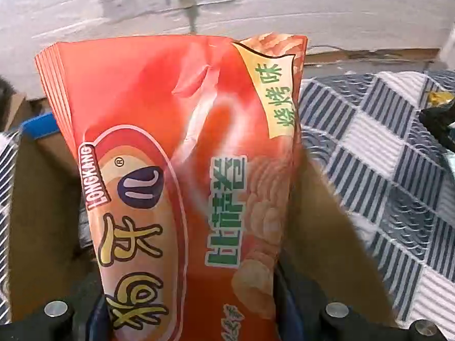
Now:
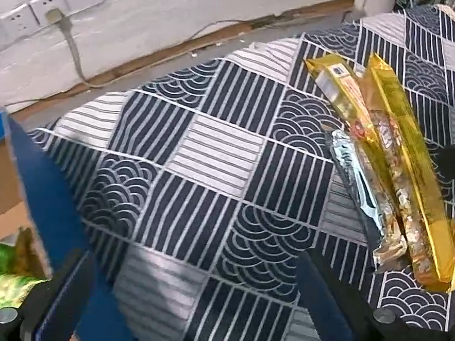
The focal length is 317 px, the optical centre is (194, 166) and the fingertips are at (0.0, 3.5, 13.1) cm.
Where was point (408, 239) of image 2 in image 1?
out of view
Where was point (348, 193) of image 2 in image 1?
[454, 193]
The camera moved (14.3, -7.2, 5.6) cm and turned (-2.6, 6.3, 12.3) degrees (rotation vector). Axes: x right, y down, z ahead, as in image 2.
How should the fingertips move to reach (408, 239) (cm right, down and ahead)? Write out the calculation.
Same point in image 1: out of view, so can't triangulate
Depth by eye ≈ 22.3 cm
Right of the camera ≈ 18.6 cm
Down from the camera ≈ 6.3 cm
From the fingertips = (right, down, depth) - fingertips = (18.6, 6.3, 22.3) - (0.0, 3.5, 13.1) = (18.6, 2.8, 9.2) cm
Would the fingertips close on that exact spot? no
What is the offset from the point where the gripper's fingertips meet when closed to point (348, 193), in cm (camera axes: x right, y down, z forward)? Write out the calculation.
Same point in image 1: (454, 193)
Lens distortion: too large to triangulate
Depth by eye ≈ 26.7 cm
Right of the camera ≈ 14.2 cm
Down from the camera ≈ 2.5 cm
From the fingertips = (right, down, depth) - fingertips = (14.2, 2.5, 26.7) - (0.0, 3.5, 13.1) = (14.2, -1.0, 13.6) cm
Would the fingertips close on that exact spot? no
